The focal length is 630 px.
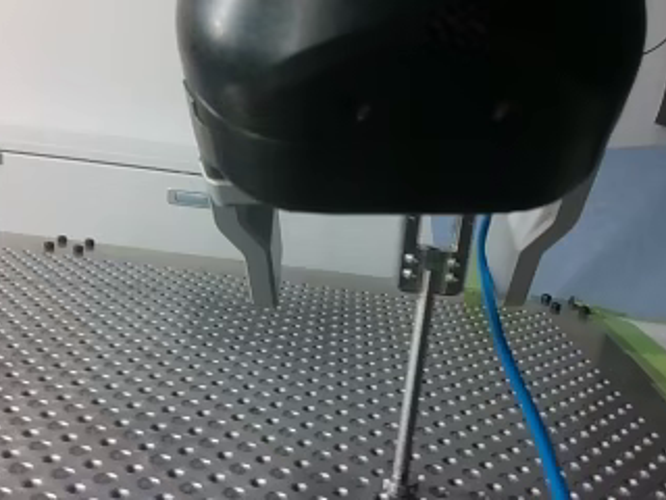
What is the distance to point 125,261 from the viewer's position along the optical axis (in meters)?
0.646

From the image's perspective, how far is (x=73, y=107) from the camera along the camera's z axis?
134.1 cm

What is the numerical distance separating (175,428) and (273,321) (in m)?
0.187

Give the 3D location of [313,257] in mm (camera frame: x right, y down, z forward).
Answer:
(-36, 13, 1145)

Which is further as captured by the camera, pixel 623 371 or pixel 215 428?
pixel 623 371

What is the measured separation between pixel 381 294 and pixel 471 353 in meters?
0.152

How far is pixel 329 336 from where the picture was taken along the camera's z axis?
0.508 metres

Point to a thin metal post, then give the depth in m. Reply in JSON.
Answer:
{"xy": [415, 384], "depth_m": 0.298}

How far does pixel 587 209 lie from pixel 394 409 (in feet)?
2.390

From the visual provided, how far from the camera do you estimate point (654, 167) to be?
1.064 metres

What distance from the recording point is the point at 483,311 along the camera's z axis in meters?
0.620

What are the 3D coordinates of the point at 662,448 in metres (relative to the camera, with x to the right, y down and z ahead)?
(0.203, 0.122, 0.385)

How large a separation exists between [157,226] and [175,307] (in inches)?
25.75

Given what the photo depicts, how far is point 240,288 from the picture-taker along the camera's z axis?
1.976ft

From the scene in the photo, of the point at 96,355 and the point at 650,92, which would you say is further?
the point at 650,92

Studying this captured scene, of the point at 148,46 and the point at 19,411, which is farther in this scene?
the point at 148,46

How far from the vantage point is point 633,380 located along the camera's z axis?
49.1 centimetres

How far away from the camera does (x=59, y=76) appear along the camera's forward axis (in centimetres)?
132.7
